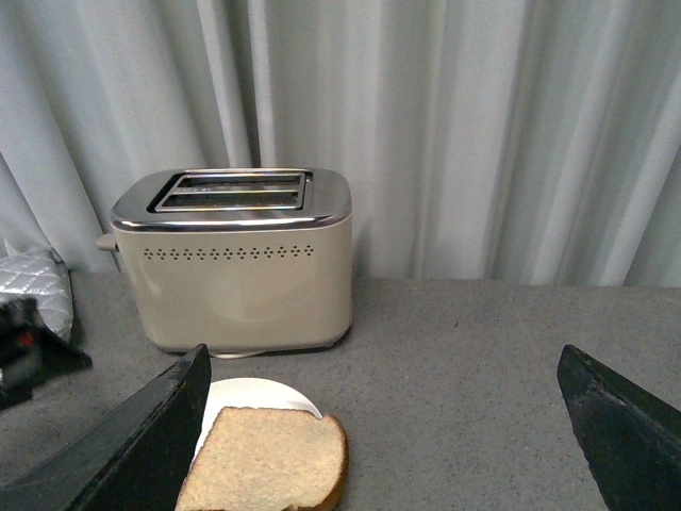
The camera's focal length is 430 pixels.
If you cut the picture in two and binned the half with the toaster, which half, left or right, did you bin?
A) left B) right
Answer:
A
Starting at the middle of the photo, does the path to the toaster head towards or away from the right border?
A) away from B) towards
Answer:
A
